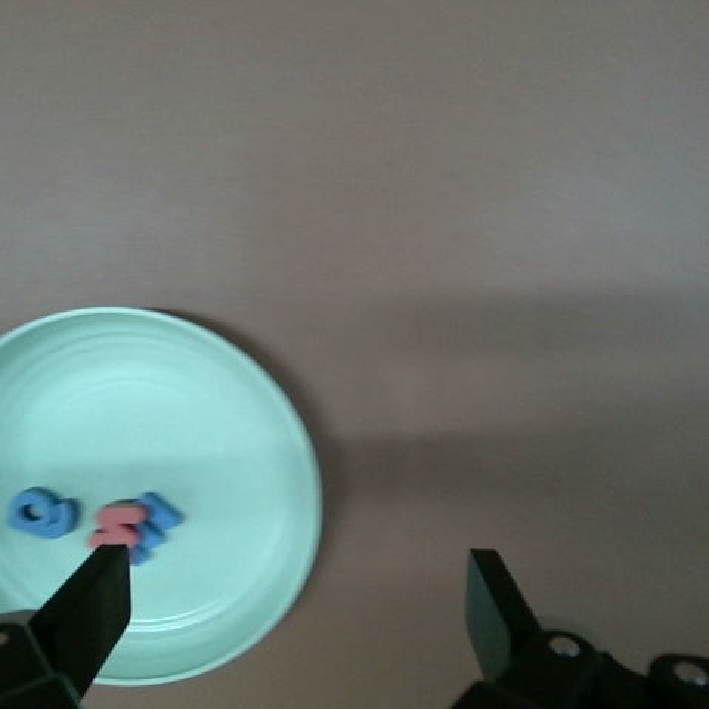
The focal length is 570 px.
If I rotate the picture 90 degrees clockwise, is the gripper below or above the rounded blue letter?
Answer: below
To bring the rounded blue letter to the middle of the view, should the image content be dragged right or left?
Answer: right
Turned upside down by a half turn, would the image show the green plate at <124, 384> in its right half?
Answer: yes
